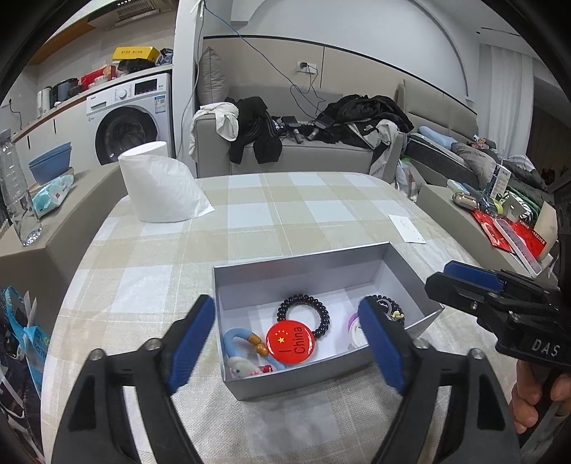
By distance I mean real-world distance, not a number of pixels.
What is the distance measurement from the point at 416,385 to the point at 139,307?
254 mm

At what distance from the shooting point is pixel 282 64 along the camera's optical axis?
1.342 metres

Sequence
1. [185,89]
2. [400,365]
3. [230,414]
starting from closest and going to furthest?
[400,365], [230,414], [185,89]

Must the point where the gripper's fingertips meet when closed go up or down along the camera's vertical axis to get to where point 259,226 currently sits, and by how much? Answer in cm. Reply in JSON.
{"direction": "up", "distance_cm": 6.1}

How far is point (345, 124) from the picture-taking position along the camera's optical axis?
129.0 cm

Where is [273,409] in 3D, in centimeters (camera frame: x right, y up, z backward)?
(-0.9, -13.1, -13.8)

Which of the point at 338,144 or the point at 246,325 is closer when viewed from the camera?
the point at 246,325

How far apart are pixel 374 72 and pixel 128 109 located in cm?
203.9

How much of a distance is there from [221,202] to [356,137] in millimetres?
1234

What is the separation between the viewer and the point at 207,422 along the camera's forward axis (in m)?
0.121

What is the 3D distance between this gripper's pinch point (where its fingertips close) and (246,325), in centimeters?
8.9

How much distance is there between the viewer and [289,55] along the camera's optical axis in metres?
1.305

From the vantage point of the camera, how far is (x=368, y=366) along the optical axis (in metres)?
0.170

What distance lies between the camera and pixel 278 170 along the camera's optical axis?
117.1 cm

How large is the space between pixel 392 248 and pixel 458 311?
146mm

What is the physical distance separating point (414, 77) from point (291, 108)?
59.58 inches

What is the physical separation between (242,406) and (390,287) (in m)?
0.190

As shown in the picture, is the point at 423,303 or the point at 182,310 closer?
the point at 423,303

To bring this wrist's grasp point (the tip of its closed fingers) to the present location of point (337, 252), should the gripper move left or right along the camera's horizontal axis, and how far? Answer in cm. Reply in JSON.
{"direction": "right", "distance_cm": 4.9}

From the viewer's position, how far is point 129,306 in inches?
7.72

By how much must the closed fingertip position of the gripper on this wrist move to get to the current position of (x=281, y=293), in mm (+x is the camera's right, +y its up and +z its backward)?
(-3, -15, -83)

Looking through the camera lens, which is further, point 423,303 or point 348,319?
point 348,319

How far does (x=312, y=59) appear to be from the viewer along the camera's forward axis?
1.354 m

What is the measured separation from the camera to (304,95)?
1.440m

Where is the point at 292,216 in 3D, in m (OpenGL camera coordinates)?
(0.012, 0.045, -0.365)

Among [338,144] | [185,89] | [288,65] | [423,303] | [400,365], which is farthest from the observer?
[288,65]

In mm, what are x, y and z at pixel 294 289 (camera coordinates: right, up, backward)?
(9, -45, -213)
